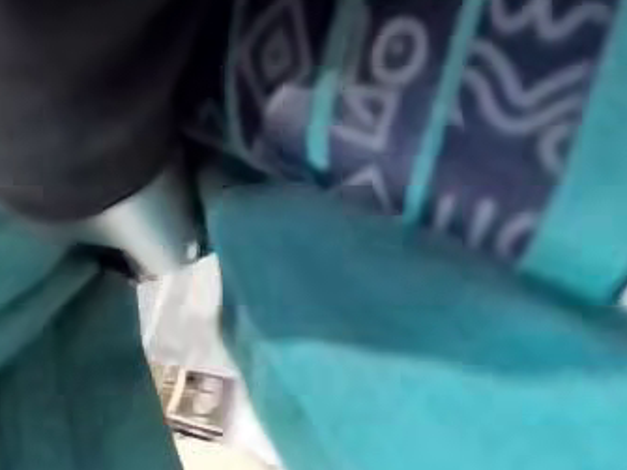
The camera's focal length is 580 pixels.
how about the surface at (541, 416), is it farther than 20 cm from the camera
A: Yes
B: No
B
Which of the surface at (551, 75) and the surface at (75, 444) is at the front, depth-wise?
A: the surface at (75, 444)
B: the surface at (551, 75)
B
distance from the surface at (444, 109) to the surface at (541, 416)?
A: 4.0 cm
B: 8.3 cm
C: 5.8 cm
A
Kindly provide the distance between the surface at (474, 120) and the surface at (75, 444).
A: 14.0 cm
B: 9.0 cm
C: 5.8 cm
B
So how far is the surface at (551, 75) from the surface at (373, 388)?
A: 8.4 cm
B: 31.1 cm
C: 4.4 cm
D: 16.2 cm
C
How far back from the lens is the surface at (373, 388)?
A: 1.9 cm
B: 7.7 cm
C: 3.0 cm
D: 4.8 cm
B
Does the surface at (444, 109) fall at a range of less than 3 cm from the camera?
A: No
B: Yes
A
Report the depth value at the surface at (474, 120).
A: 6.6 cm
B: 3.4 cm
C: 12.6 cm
A
